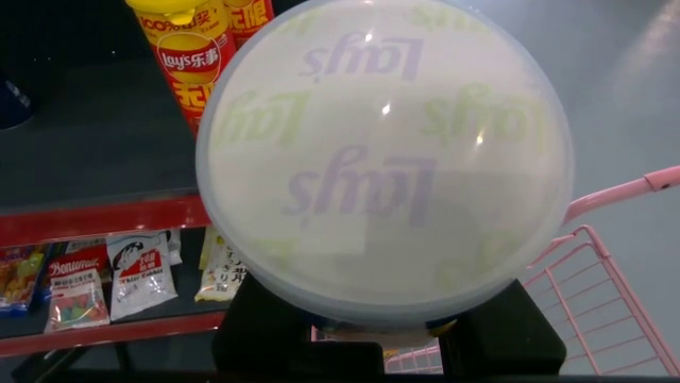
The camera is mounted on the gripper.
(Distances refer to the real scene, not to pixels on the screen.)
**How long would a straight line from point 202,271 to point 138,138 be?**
41.4 centimeters

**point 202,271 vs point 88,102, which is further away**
Point 202,271

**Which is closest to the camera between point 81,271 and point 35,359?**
Point 81,271

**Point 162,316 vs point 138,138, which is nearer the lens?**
Point 138,138

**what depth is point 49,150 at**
45.1 centimeters

